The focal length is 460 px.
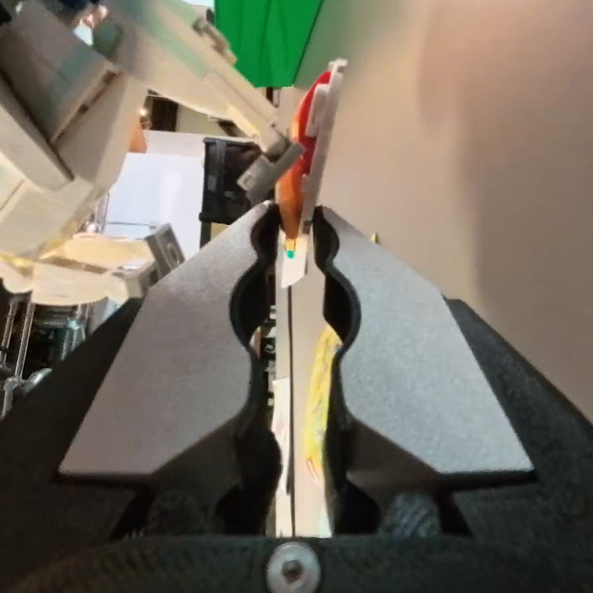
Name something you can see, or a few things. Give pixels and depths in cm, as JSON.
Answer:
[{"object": "unicorn", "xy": [33, 75], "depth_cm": 9.0}, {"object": "thin white plate", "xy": [326, 123], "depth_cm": 11.8}]

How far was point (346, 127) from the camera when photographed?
321 mm

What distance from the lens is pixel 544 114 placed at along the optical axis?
11.9cm

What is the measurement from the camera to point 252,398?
0.076 m

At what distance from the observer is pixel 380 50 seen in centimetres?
25.4

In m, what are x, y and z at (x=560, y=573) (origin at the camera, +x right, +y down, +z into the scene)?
(0.031, 0.032, 0.057)

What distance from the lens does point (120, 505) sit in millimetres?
63

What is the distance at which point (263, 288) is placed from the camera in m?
0.107

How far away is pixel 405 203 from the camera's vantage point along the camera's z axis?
0.214m

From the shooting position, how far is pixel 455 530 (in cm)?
6.4
